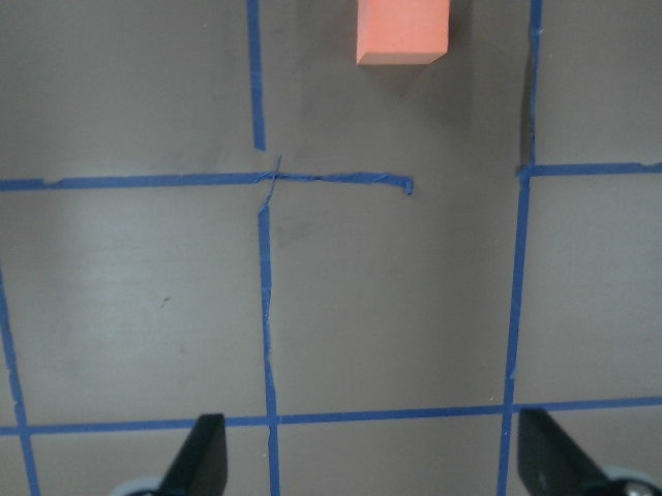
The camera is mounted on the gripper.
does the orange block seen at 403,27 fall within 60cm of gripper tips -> yes
